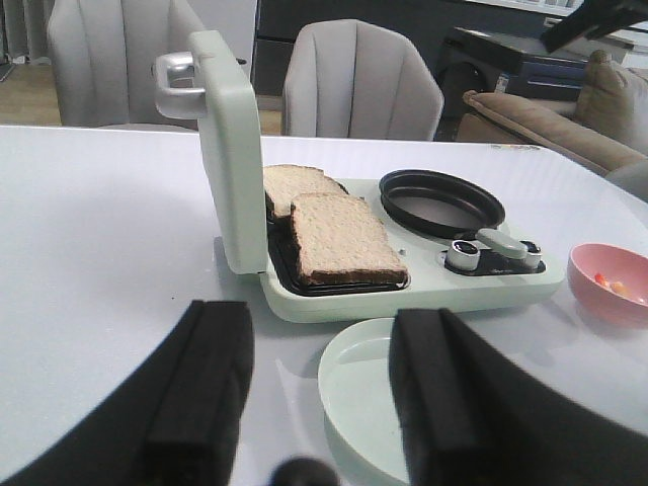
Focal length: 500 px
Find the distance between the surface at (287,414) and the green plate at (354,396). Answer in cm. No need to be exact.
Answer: Around 6 centimeters.
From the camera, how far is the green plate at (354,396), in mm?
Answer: Around 426 millimeters.
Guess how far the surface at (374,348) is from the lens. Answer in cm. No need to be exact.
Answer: Around 48 centimeters.
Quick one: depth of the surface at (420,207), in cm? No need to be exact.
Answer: Around 66 centimeters.
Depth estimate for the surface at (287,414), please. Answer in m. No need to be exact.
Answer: Around 0.40 meters.
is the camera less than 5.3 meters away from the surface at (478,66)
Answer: Yes.
